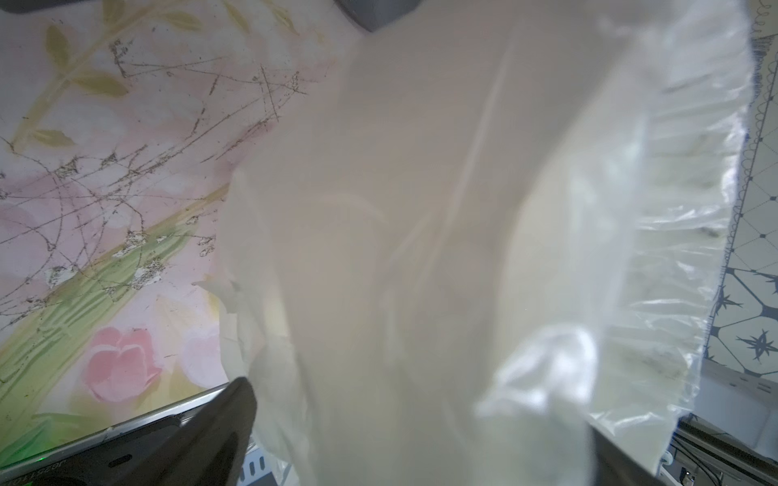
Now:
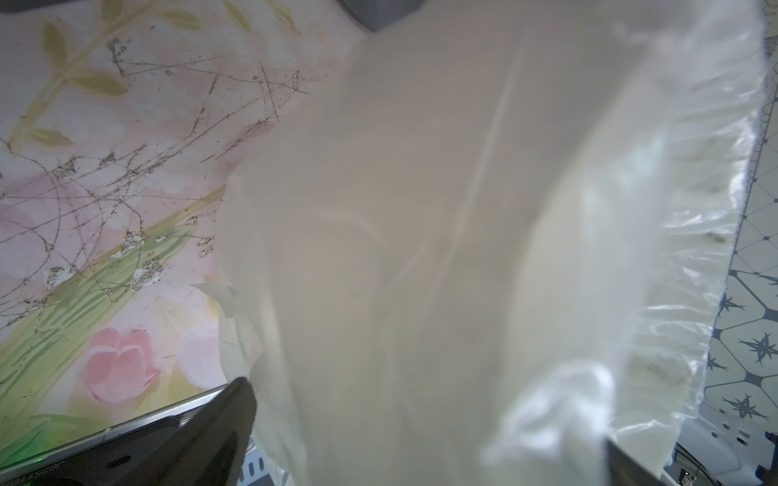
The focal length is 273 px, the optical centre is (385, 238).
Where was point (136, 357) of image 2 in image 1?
[137, 356]
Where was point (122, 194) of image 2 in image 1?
[124, 194]
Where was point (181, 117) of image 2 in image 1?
[182, 117]
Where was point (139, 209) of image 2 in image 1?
[140, 208]
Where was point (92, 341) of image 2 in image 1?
[94, 340]
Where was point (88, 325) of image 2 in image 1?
[90, 324]
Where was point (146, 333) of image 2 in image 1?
[147, 332]
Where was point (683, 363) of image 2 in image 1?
[679, 357]
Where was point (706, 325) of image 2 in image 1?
[701, 318]
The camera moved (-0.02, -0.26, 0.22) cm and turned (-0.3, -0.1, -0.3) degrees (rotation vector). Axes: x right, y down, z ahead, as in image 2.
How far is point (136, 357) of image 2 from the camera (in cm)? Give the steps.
In image 1: (137, 356)
Lens distortion: small
Corrected for the turn = (137, 356) rotated by (0.3, 0.1, 0.3) degrees = (138, 353)
Disparity in y = 353 - 357 = -4 px, too small to triangulate
Estimated depth ≈ 24.6 cm
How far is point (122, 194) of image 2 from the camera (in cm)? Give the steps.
In image 1: (124, 194)
Lens distortion: small
Corrected for the turn = (124, 194) rotated by (0.3, 0.1, 0.3) degrees = (125, 191)
Disparity in x = 125 - 122 = 3 px, too small to triangulate
Estimated depth ≈ 22.5 cm
